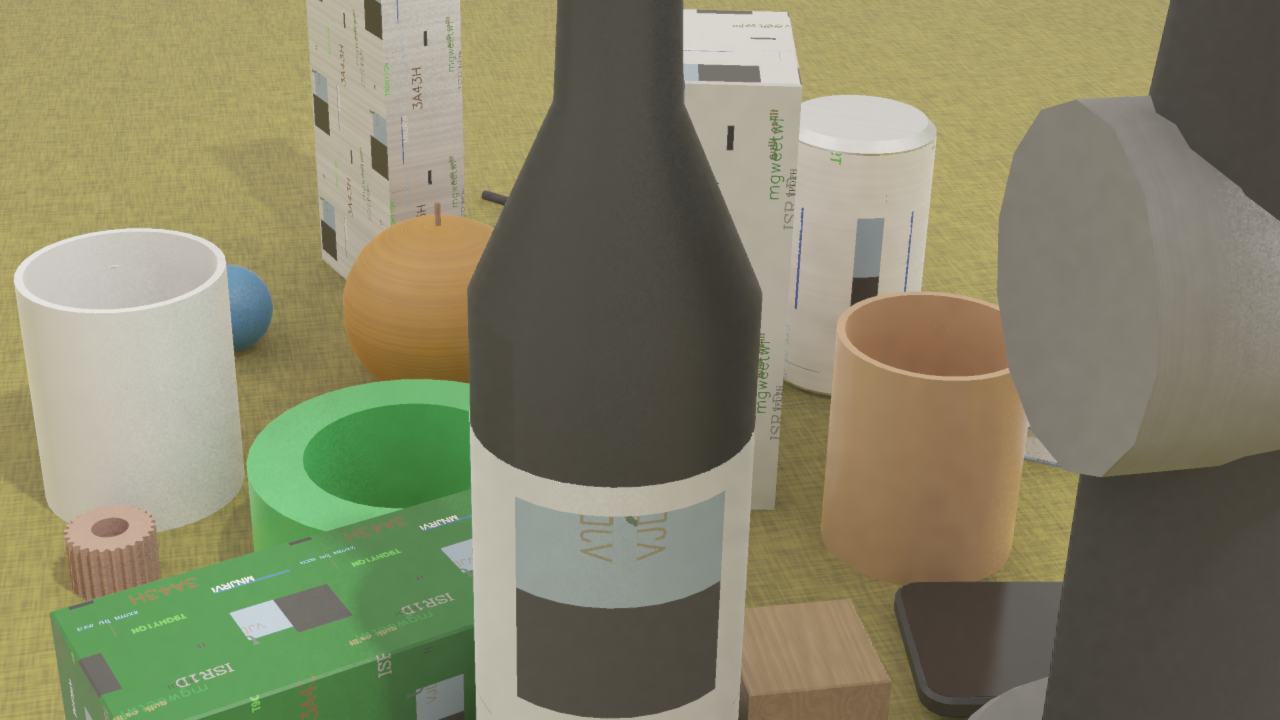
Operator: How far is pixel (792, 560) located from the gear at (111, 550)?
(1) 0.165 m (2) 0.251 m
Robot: 2
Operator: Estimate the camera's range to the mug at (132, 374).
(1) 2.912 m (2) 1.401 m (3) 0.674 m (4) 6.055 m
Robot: 3
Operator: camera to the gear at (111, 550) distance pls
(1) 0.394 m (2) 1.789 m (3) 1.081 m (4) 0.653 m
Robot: 4
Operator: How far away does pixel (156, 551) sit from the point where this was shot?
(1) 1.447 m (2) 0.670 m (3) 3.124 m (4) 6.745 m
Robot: 2
